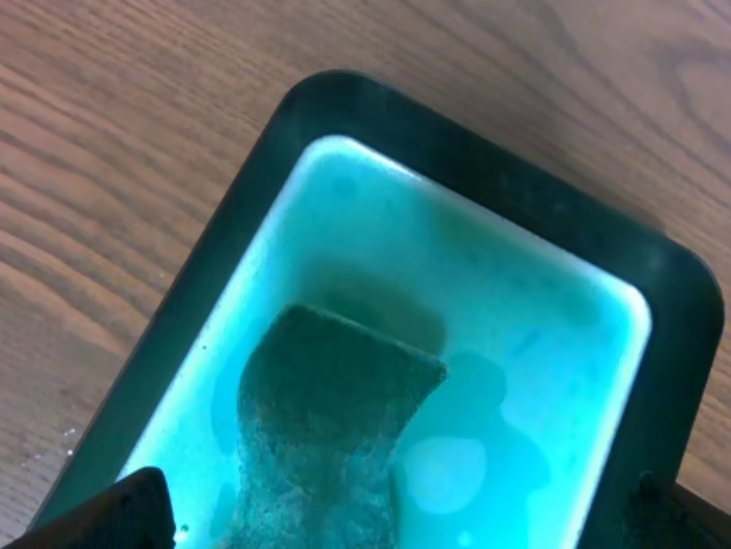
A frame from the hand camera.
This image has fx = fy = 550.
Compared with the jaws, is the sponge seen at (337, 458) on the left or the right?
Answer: left
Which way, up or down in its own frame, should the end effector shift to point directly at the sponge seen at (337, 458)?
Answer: down
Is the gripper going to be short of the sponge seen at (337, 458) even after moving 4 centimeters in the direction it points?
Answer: yes
